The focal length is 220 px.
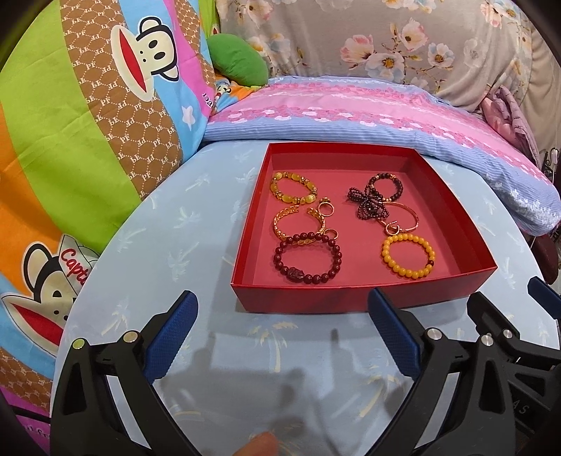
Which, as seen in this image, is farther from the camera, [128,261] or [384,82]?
[384,82]

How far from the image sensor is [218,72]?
702mm

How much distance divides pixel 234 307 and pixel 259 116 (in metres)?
0.455

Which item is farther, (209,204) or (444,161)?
(444,161)

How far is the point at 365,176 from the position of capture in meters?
0.317

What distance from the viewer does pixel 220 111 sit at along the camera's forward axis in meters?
0.562

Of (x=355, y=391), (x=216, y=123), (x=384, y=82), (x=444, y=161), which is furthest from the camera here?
(x=384, y=82)

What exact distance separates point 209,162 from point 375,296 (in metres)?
0.392

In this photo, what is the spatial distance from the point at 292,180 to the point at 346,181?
8.1cm

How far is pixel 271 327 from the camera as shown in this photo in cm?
17.1

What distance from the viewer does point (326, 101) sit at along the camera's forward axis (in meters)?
0.574

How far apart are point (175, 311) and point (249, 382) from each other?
104 mm

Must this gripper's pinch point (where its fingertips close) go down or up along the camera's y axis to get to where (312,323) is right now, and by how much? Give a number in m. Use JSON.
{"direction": "down", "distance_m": 0.047}

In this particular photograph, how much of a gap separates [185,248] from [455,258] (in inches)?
12.73

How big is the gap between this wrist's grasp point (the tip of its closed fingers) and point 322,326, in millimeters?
71

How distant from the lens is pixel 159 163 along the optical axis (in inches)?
13.02

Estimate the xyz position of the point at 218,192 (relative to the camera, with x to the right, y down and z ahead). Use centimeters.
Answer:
(-9.6, -5.4, 31.9)

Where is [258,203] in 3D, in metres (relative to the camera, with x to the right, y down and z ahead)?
(-0.024, -0.026, 0.236)

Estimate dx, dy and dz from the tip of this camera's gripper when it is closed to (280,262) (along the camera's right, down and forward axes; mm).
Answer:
(0, -1, 79)

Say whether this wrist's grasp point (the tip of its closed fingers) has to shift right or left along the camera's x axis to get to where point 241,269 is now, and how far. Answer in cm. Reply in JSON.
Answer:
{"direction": "left", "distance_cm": 3.1}

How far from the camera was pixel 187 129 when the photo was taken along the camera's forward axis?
39.4 centimetres

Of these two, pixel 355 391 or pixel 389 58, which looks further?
pixel 389 58

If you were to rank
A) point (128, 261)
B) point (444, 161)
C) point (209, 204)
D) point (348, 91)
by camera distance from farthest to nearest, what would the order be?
point (348, 91)
point (444, 161)
point (209, 204)
point (128, 261)

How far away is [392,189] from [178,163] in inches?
15.46

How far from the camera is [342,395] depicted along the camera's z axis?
0.123 metres

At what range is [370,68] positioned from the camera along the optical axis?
2.754 ft

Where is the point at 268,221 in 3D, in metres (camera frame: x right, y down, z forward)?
(-0.014, -0.008, 0.261)
